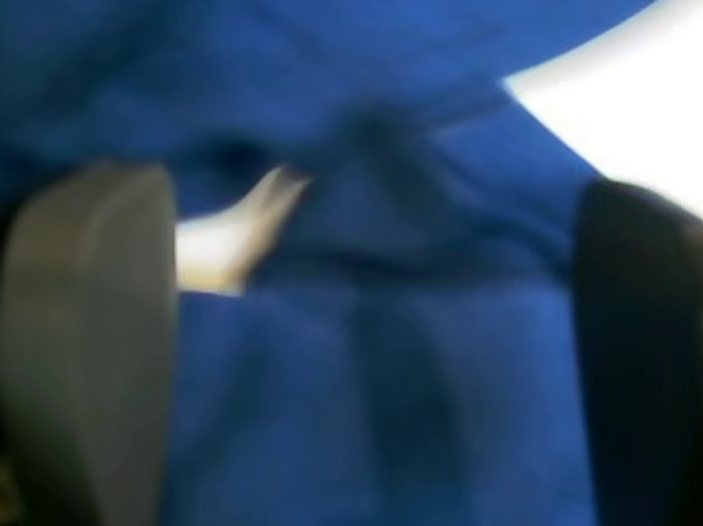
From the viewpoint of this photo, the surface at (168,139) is 18 cm away.
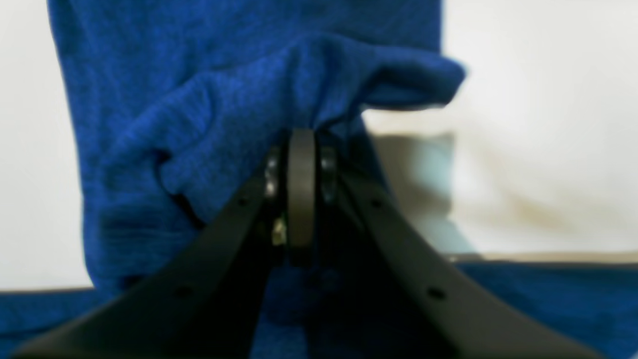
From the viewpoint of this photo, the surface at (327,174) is 10 cm away.
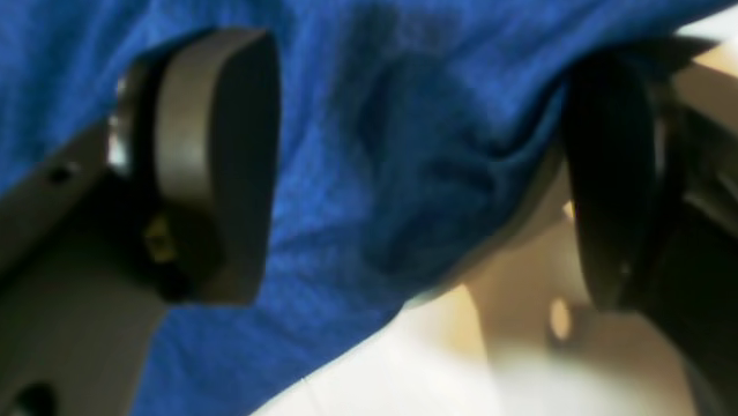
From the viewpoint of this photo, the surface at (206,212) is 8 cm away.
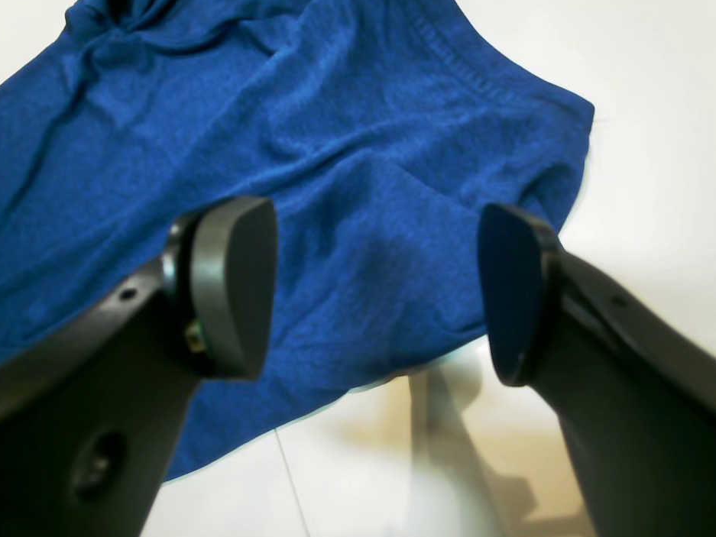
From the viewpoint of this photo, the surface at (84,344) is 6 cm away.
